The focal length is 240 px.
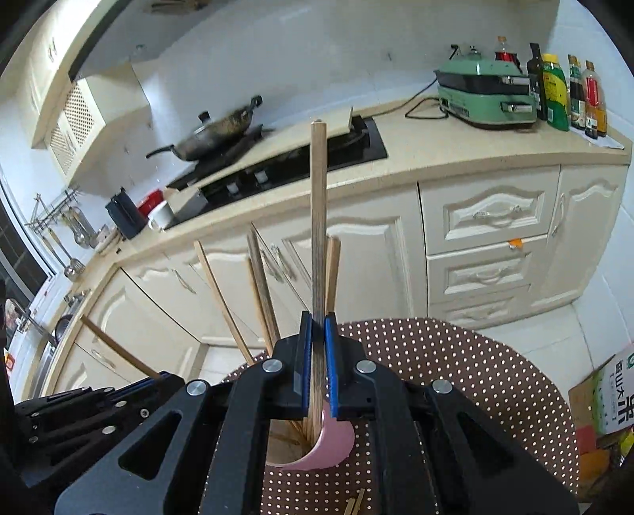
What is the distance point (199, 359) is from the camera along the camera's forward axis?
1204 mm

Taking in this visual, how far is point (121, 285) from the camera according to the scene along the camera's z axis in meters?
0.837

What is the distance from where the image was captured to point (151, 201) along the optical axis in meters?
1.123

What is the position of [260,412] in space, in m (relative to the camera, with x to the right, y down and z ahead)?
(-0.016, 0.043, 0.057)

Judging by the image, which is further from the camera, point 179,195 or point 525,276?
point 179,195

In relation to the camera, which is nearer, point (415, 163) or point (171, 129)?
point (415, 163)

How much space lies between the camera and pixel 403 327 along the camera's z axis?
303 millimetres

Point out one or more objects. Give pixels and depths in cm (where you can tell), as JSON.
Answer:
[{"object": "cardboard box", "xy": [606, 400]}, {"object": "round dotted table", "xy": [455, 376], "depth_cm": 22.6}, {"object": "pink cup", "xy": [331, 447], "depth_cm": 16.0}]

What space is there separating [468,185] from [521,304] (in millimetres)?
615

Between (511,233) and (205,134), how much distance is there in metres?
0.903

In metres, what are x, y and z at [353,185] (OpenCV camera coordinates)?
(0.073, -0.146, 0.471)

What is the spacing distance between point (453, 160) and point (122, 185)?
1.801 metres

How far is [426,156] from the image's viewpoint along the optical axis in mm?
442

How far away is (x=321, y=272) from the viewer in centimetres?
11.8

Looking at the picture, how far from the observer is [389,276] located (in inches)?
25.79

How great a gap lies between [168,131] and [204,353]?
1.240m

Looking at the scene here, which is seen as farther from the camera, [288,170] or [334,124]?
[288,170]

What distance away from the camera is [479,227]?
1.622 feet
